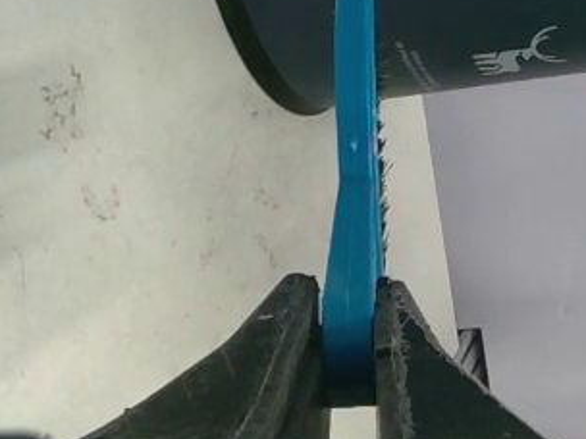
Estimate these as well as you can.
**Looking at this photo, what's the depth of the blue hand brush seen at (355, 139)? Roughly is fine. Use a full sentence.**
The z-distance from the camera to the blue hand brush seen at (355, 139) is 18 centimeters.

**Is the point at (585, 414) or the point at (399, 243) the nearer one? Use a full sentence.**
Of the point at (585, 414) and the point at (399, 243), the camera is closer to the point at (399, 243).

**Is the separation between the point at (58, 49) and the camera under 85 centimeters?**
yep

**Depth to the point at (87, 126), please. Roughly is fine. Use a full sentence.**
In this image, the depth of the point at (87, 126) is roughly 38 centimeters.

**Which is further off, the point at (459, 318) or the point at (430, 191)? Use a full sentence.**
Comparing the point at (430, 191) and the point at (459, 318), the more distant object is the point at (459, 318).

